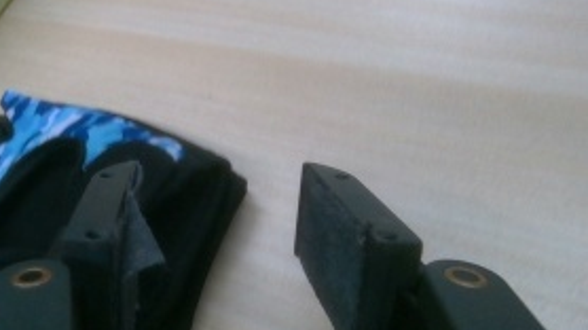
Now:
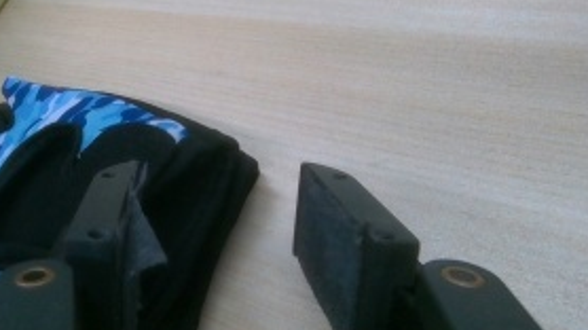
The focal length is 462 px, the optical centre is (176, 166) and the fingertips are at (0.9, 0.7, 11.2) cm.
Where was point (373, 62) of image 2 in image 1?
[350, 94]
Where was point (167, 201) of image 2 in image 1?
[164, 216]
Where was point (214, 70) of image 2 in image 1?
[205, 94]
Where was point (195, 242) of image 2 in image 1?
[191, 250]
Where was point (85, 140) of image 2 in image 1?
[89, 155]
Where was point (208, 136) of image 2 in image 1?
[203, 156]
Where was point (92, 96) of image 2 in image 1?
[91, 113]
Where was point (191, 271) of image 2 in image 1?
[186, 278]
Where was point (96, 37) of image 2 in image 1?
[89, 56]
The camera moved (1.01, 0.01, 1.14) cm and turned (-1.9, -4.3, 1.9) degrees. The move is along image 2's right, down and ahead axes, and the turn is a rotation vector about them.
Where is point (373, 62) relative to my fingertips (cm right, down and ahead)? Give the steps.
In image 1: (350, 94)
Lens distortion: small
With the camera's turn undone = (350, 94) rotated by (1.9, 4.3, -1.9) degrees = (389, 69)
Shift in x = 389 − 373 = 16 px
Pixels from centre = 389 − 176 = 213 px
Depth = (focal length × move right − pixels from centre × move ahead) ÷ shift = (462 × 1.01 − 213 × 1.14) ÷ 16 = (466.62 − 242.82) ÷ 16 = 223.8 ÷ 16 = 14.0 cm
Right of the camera = (x − centre x) × depth ÷ focal length = (373 − 176) × 14.0 ÷ 462 = 6.0 cm
Down from the camera = (y − centre y) × depth ÷ focal length = (62 − 166) × 14.0 ÷ 462 = -3.2 cm
From the fingertips = (right, down, depth) − fingertips = (6.0, -3.2, 14.0) − (0.9, 0.7, 11.2) = (5.1, -3.9, 2.8) cm
Between the fingers? no
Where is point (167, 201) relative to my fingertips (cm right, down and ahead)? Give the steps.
In image 1: (164, 216)
Lens distortion: small
With the camera's turn undone = (164, 216) rotated by (1.9, 4.3, -1.9) degrees = (200, 200)
Shift in x = 200 − 167 = 33 px
Pixels from centre = 200 − 176 = 24 px
Depth = (focal length × move right − pixels from centre × move ahead) ÷ shift = (462 × 1.01 − 24 × 1.14) ÷ 33 = (466.62 − 27.36) ÷ 33 = 439.26 ÷ 33 = 13.3 cm
Right of the camera = (x − centre x) × depth ÷ focal length = (167 − 176) × 13.3 ÷ 462 = -0.3 cm
Down from the camera = (y − centre y) × depth ÷ focal length = (201 − 166) × 13.3 ÷ 462 = 1.0 cm
From the fingertips = (right, down, depth) − fingertips = (-0.3, 1.0, 13.3) − (0.9, 0.7, 11.2) = (-1.2, 0.3, 2.1) cm
Between the fingers? no
